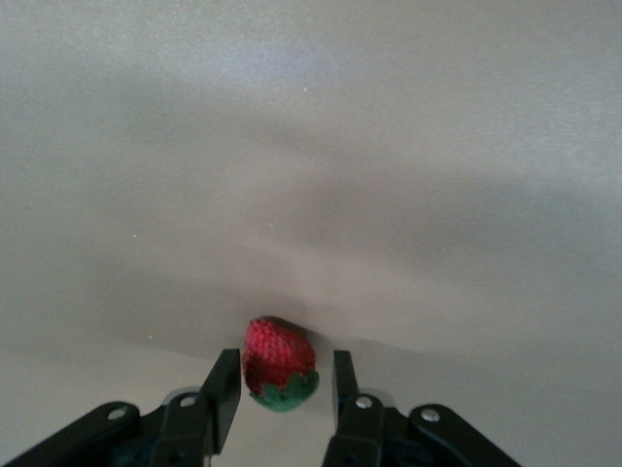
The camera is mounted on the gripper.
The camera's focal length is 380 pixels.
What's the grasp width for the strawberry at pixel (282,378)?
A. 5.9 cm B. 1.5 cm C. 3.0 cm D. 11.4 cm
C. 3.0 cm

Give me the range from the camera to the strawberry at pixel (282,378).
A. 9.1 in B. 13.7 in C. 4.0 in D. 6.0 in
D. 6.0 in

